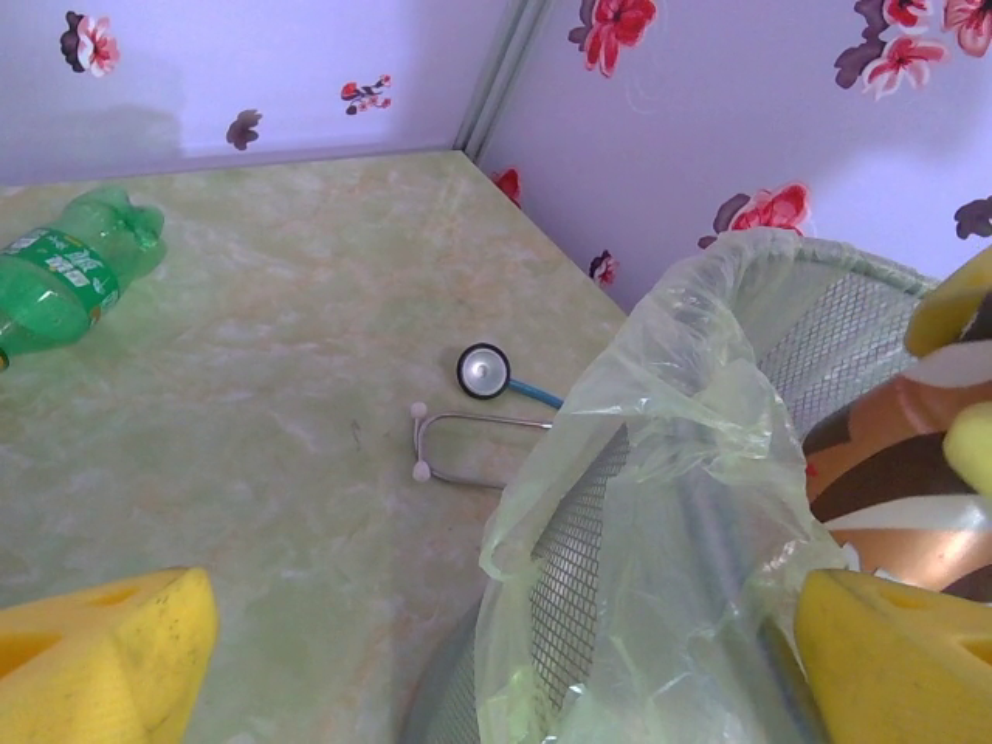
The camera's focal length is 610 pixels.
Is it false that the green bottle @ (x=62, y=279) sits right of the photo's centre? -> yes
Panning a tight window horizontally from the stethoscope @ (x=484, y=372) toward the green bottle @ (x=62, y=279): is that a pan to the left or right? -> left
